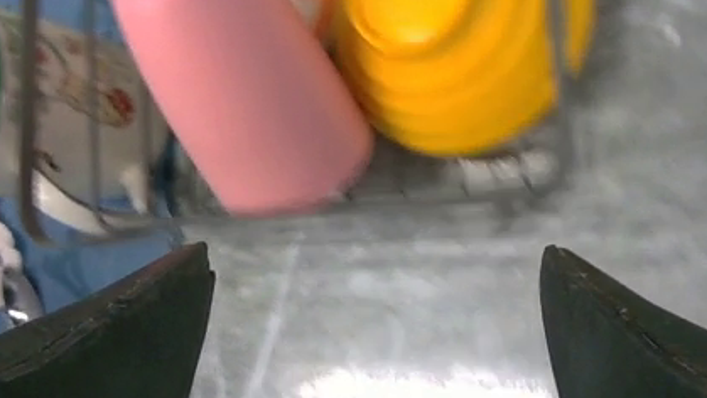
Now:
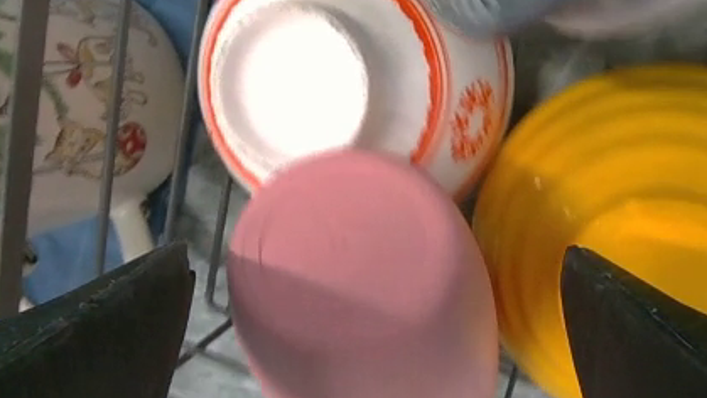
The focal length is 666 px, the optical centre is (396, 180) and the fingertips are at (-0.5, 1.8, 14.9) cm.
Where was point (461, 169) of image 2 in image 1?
[304, 3]
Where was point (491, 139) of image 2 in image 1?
out of view
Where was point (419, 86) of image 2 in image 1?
out of view
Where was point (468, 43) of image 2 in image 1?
out of view
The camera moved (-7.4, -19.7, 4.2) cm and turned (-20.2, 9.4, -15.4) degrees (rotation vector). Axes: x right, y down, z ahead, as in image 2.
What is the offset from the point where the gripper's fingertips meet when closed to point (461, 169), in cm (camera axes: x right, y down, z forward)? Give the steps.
In image 1: (304, 3)
Lens distortion: small
With the camera's turn undone = (304, 3) rotated by (20.2, -9.4, 15.4) degrees = (260, -339)
Parallax in y = -339 - 169 = -508 px
Pixels from centre = -339 - 180 = -519 px
Depth = (focal length * move down - pixels from centre * move ahead) / parallax = (666 * (-19.7) - (-519) * 4.2) / (-508) = (-13120.2 - (-2179.8)) / (-508) = -10940.4 / (-508) = 21.5 cm
Right of the camera = (x - centre x) * depth / focal length = (461 - 396) * 21.5 / 666 = 2.1 cm
Down from the camera = (y - centre y) * depth / focal length = (169 - 180) * 21.5 / 666 = -0.4 cm
From the fingertips = (right, down, depth) - fingertips = (2.1, -0.4, 21.5) - (-0.5, 1.8, 14.9) = (2.6, -2.2, 6.6) cm
Between the fingers? no
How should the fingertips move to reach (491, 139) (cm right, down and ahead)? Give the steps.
In image 1: out of view, so can't triangulate
Depth by eye ≈ 21.9 cm
Right of the camera = (x - centre x) * depth / focal length = (491 - 396) * 21.9 / 666 = 3.1 cm
Down from the camera = (y - centre y) * depth / focal length = (139 - 180) * 21.9 / 666 = -1.3 cm
From the fingertips = (right, down, depth) - fingertips = (3.1, -1.3, 21.9) - (-0.5, 1.8, 14.9) = (3.6, -3.1, 7.0) cm
Between the fingers? no
